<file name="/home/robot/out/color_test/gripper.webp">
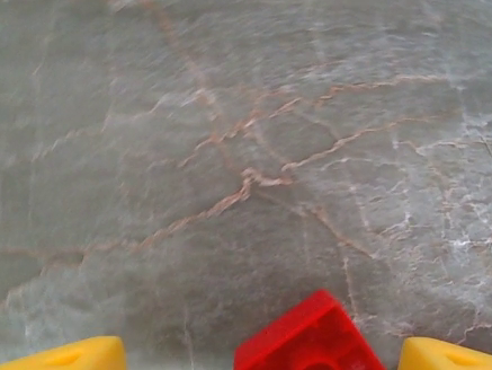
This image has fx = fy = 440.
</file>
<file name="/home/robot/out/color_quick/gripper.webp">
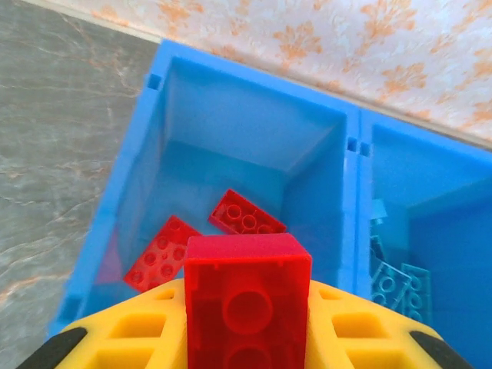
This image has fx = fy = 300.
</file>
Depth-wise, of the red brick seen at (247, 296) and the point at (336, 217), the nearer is the red brick seen at (247, 296).
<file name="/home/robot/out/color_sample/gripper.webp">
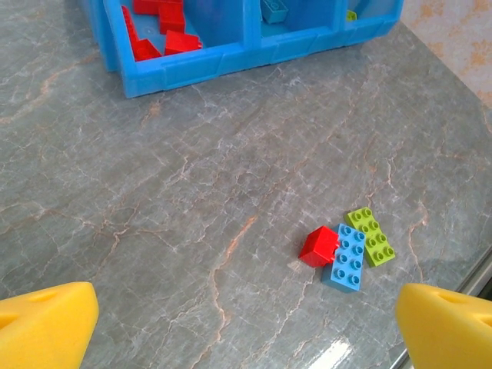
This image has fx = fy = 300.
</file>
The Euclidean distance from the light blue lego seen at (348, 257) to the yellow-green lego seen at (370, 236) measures 5.1 centimetres.
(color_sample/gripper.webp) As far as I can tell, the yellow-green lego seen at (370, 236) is 33.8 centimetres from the camera.
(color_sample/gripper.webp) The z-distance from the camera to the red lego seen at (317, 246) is 28.9 centimetres.
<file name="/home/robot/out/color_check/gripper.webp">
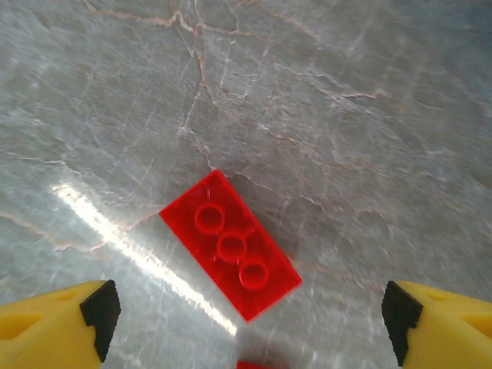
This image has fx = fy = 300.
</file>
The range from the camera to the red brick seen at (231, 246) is 13.4 centimetres.
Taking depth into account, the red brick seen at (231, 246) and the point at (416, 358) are 7.9 centimetres apart.
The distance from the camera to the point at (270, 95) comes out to 14.9 centimetres.
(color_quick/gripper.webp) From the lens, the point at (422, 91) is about 39.3 centimetres away.
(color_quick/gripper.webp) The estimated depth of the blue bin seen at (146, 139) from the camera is 18.7 centimetres.
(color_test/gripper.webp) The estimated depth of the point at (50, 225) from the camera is 13.2 centimetres.
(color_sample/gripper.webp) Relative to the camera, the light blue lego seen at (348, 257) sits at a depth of 30.6 centimetres.
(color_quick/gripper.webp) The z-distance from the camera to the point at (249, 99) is 22.5 centimetres.
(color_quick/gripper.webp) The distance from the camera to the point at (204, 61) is 20.5 centimetres.
